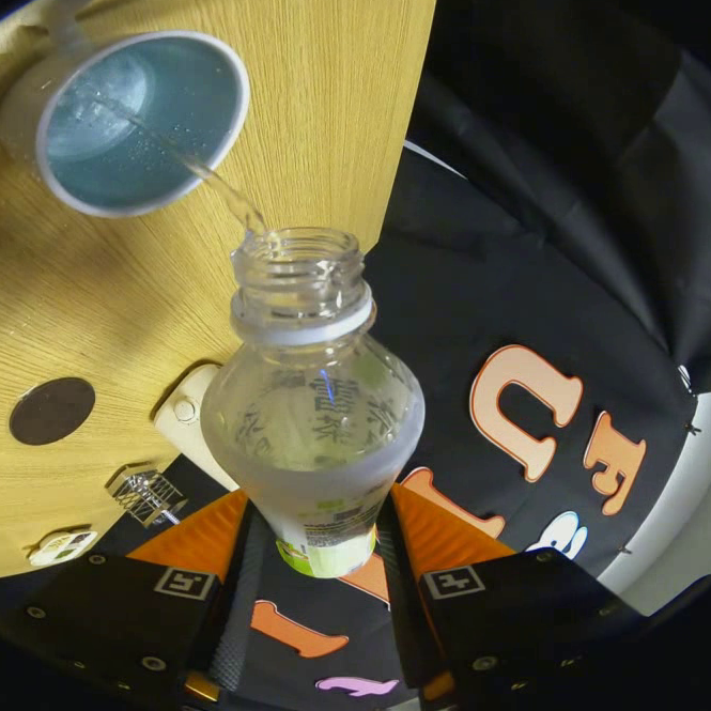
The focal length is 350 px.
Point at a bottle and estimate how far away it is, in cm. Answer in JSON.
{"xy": [312, 411], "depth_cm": 8.0}
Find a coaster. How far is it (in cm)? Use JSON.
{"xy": [51, 411], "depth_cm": 27.3}
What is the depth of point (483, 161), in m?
0.74
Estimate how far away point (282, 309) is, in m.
0.07
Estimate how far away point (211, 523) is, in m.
0.10
